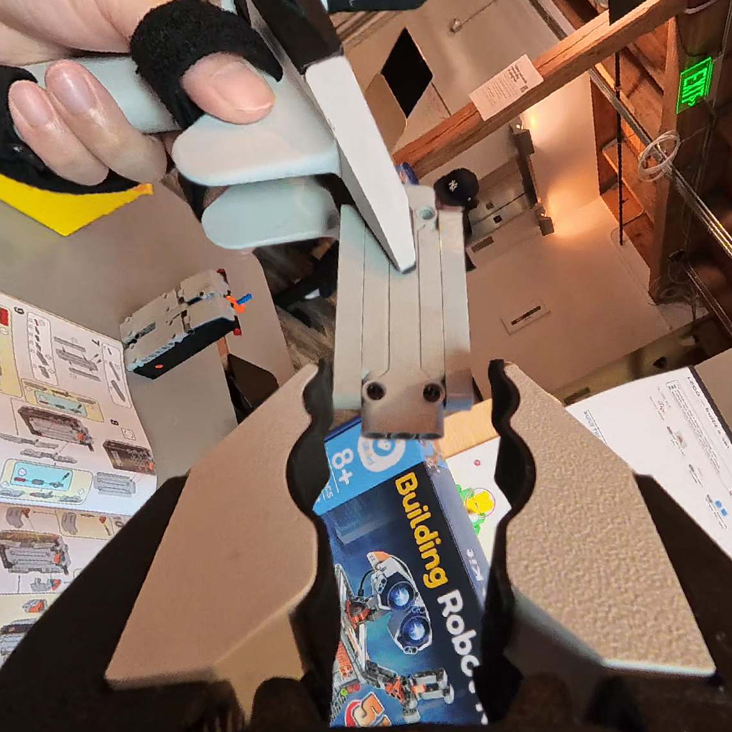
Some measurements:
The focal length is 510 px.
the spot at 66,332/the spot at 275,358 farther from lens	spot at 275,358
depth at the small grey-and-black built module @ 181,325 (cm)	50
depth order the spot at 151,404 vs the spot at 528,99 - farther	spot at 528,99
